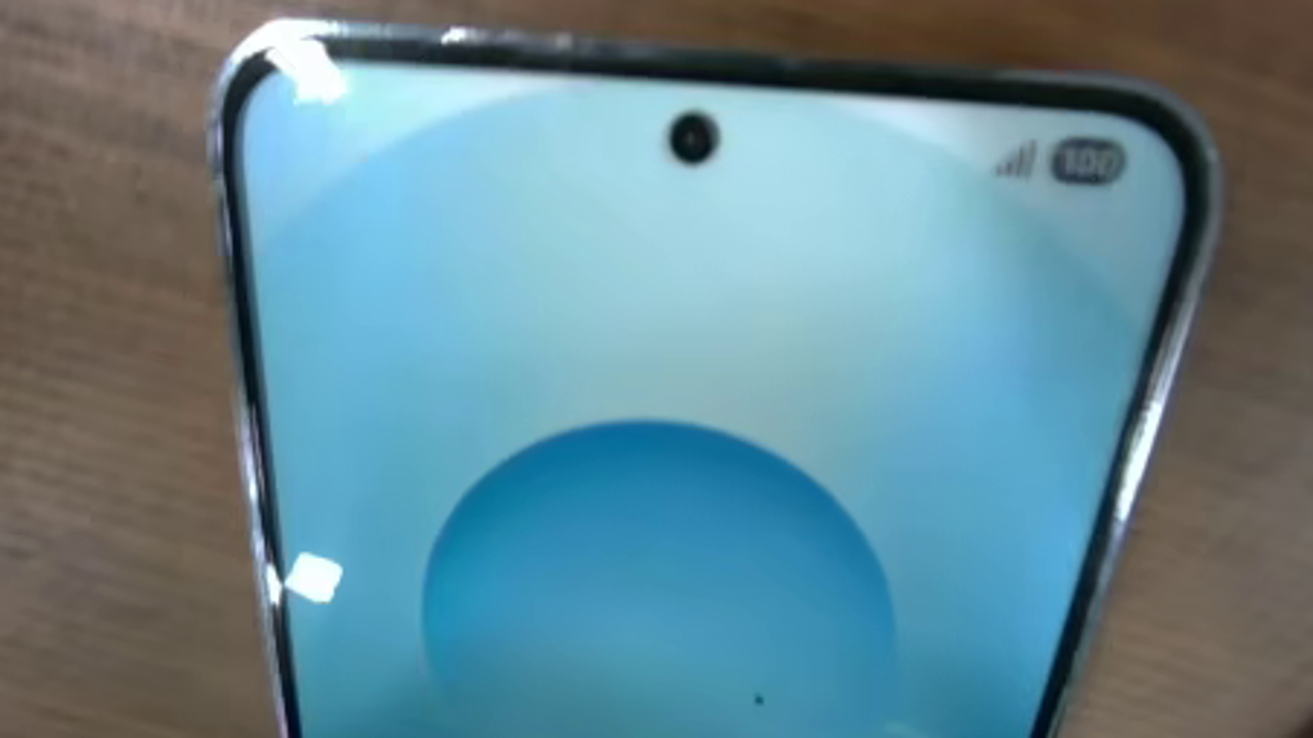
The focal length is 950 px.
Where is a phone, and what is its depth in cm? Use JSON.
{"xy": [710, 321], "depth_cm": 6.4}
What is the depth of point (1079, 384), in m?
0.064
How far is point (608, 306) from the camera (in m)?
0.064
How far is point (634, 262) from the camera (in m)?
0.063
